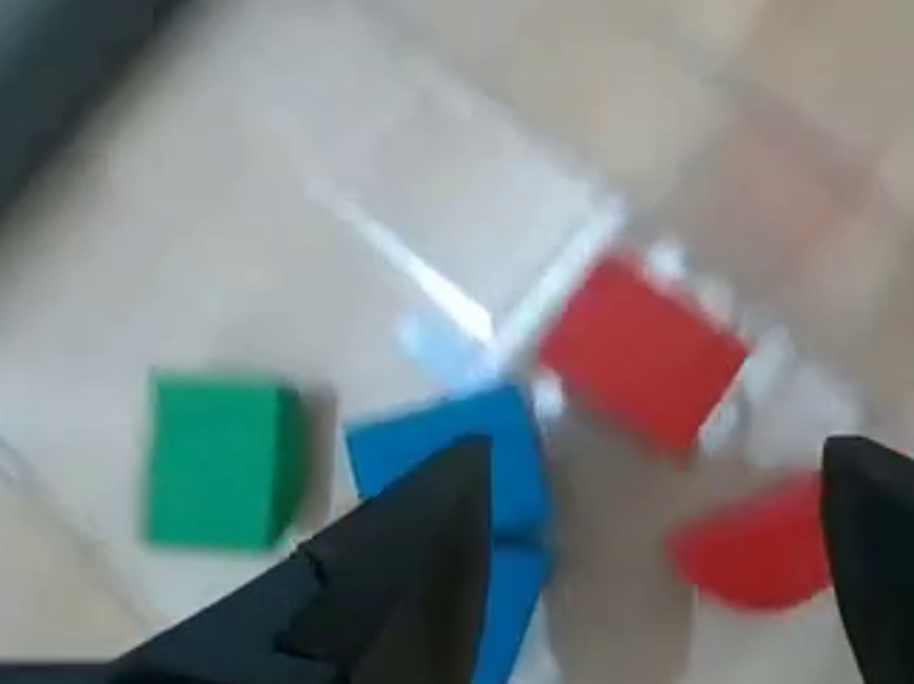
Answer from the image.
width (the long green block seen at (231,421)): 32 mm
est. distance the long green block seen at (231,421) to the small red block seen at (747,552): 110 mm
